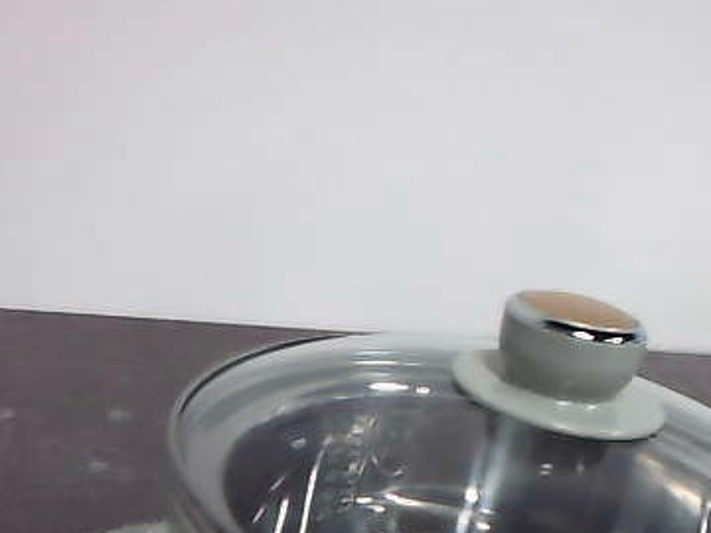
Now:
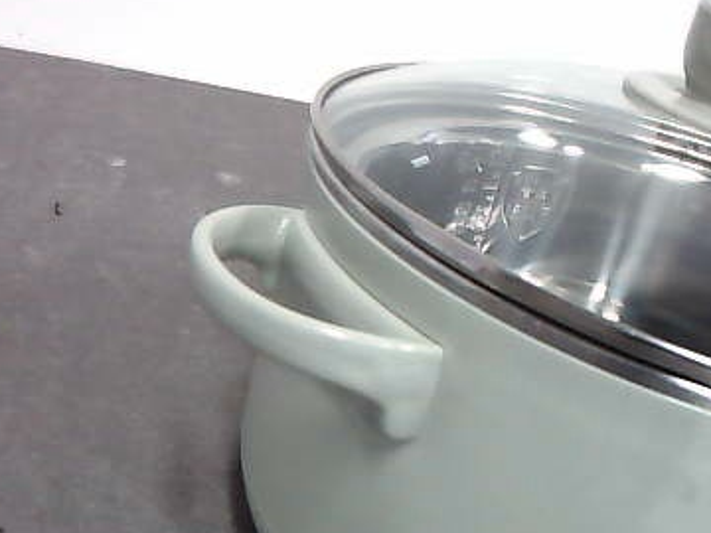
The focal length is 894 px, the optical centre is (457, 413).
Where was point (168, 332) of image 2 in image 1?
out of view
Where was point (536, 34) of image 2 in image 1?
[408, 242]
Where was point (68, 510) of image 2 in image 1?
out of view
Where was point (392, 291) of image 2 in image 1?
out of view
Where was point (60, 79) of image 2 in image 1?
out of view
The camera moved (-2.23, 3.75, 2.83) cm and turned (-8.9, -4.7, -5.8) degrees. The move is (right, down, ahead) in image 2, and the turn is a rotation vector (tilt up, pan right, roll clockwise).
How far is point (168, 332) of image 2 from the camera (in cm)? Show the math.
Match in image 1: out of view, so can't triangulate
Depth ~ 39.1 cm
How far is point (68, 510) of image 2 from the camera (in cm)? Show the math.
Match in image 1: out of view, so can't triangulate
Depth ~ 29.0 cm
